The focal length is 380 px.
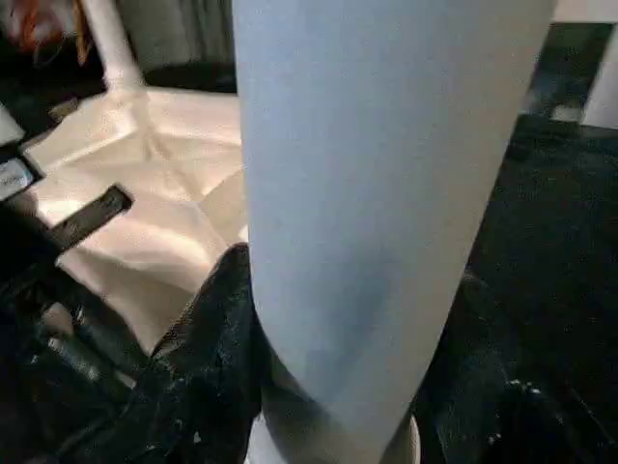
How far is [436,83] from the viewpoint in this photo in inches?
1.72

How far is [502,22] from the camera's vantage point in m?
0.04

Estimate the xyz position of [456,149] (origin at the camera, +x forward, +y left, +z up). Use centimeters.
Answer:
(4.8, -1.8, 1.1)

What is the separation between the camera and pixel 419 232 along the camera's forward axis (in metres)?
0.05

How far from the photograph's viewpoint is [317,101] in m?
0.05

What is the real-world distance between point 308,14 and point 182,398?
52mm

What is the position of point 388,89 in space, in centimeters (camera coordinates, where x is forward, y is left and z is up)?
(4.4, -0.9, 1.7)

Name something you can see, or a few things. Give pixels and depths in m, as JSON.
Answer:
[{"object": "tube", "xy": [378, 193], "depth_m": 0.050}]

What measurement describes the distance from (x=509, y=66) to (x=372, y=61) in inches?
0.65

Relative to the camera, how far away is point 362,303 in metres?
0.06

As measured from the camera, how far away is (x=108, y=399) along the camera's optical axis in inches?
7.06

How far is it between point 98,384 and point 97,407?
1.1 cm

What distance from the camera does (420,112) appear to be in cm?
4.5

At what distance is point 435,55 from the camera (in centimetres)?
4.2

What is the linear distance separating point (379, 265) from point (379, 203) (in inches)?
0.40
